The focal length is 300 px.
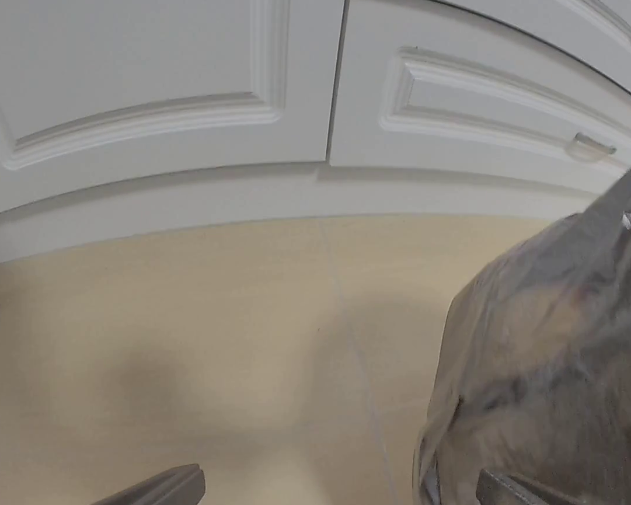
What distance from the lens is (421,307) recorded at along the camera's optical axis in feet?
1.035

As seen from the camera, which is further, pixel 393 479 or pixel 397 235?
pixel 397 235

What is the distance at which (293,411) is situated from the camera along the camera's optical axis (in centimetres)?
22.7

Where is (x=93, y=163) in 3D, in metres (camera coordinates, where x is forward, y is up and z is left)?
(0.280, 0.103, 0.230)

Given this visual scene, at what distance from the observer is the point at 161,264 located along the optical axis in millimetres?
336

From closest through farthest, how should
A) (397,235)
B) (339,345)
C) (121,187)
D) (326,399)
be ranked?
(326,399), (339,345), (121,187), (397,235)

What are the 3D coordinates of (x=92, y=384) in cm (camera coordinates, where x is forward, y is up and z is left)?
(22.8, -11.1, 21.3)

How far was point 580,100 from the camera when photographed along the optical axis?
0.304m

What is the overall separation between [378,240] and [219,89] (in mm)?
247

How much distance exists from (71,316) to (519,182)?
61.5cm

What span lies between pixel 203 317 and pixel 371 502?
0.228m

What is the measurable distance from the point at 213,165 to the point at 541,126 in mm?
404

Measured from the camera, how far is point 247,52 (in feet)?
0.822

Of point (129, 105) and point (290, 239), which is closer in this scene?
point (129, 105)

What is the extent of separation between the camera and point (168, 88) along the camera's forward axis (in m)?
0.257

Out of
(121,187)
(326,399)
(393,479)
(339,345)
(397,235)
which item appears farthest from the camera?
(397,235)

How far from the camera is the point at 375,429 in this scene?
219 mm

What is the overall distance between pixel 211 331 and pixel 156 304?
0.240 feet

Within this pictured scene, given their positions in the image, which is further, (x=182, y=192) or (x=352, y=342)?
(x=182, y=192)

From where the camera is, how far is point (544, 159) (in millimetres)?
373

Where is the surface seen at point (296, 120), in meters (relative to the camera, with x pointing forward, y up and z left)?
(0.304, 0.134, 0.020)

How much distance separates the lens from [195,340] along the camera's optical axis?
0.269 meters

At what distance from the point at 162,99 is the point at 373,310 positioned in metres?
0.292
